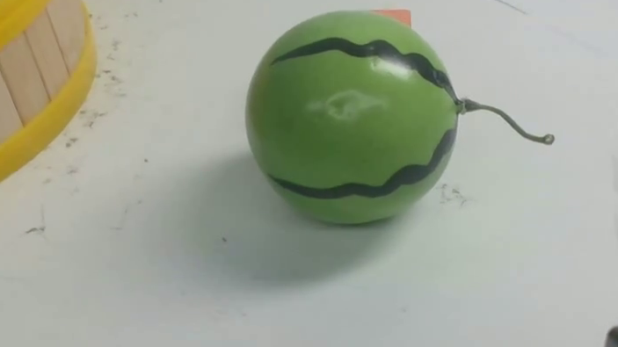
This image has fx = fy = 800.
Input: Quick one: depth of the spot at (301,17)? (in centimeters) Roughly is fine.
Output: 42 cm
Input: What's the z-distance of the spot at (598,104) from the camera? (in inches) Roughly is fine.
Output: 14 in
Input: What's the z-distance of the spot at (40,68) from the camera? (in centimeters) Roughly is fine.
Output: 34 cm
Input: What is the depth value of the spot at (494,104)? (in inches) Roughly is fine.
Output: 14 in
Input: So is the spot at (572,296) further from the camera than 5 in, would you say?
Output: yes
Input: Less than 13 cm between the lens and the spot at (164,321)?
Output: no
